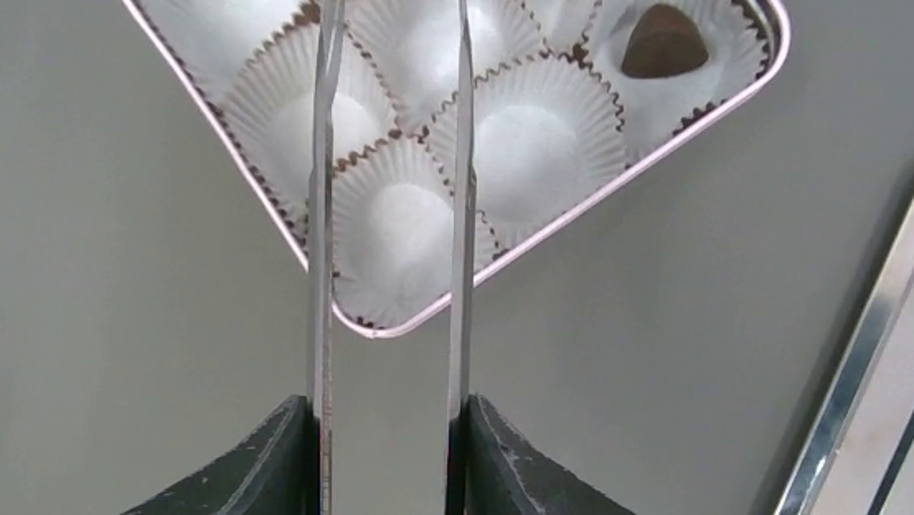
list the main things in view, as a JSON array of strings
["box with a pink rim", "pleated liners", "brown chocolate-like piece", "gripper fingers", "grey surface", "metallic edge on the right"]
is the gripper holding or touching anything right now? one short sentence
The gripper doesn't appear to be holding anything; its fingers are open over the tin.
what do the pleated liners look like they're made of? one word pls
Paper
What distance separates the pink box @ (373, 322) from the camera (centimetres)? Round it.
23 centimeters
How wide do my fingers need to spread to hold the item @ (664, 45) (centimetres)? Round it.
3 centimeters
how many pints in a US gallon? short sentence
There are 8 US pints in a US gallon.
